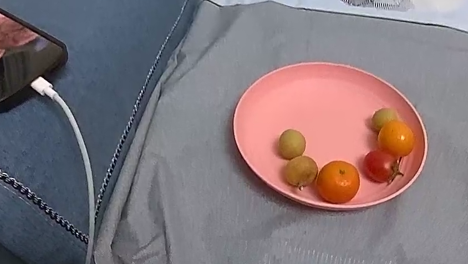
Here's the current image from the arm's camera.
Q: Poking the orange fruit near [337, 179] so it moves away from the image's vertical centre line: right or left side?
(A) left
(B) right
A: (A) left
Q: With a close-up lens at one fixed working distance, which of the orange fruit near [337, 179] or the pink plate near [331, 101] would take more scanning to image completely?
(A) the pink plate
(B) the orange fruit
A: (A) the pink plate
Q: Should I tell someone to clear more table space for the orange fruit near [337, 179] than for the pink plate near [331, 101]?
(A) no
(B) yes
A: (A) no
